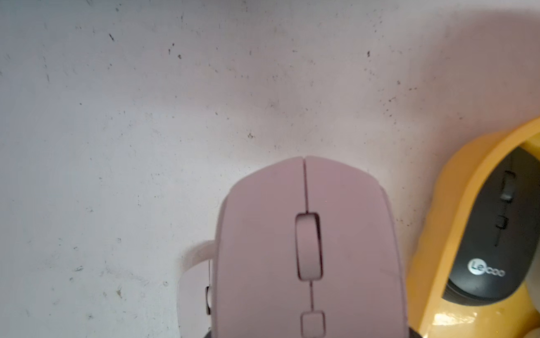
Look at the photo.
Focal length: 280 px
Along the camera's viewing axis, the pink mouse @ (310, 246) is 0.07 m out.
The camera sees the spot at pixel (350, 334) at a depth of 0.07 m.
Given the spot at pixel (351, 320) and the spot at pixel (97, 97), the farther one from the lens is the spot at pixel (97, 97).
